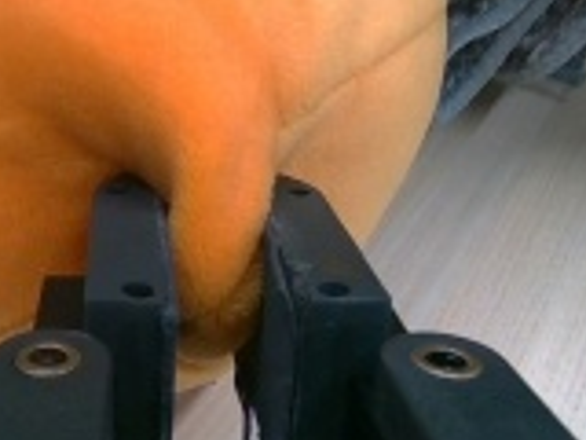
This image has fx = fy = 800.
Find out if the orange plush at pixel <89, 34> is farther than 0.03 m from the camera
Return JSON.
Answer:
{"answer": true}
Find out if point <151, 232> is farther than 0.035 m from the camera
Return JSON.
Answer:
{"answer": true}
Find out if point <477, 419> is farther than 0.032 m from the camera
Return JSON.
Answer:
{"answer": true}
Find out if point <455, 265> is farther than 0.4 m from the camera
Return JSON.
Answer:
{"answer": false}
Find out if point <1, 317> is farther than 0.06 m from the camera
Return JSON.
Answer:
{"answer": true}
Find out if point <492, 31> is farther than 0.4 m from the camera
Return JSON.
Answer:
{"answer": false}
